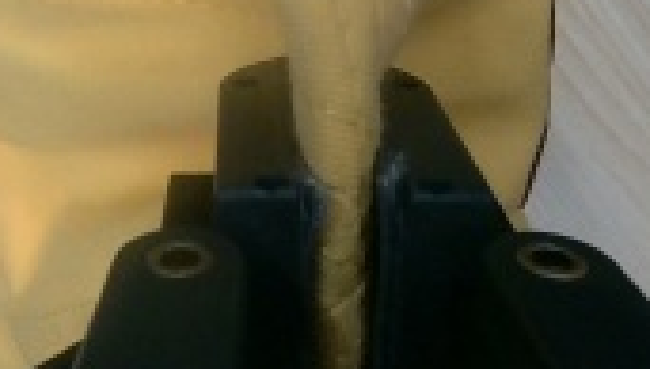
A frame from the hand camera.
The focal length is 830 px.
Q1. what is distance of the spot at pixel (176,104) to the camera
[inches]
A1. 5.0 inches.

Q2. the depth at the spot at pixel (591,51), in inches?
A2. 13.5 inches.

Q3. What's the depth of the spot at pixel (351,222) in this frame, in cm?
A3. 8.8 centimetres.

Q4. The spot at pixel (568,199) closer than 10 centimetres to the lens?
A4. No.

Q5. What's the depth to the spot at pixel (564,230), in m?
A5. 0.334 metres.

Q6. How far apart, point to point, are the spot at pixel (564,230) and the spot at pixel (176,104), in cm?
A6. 23.7 centimetres.

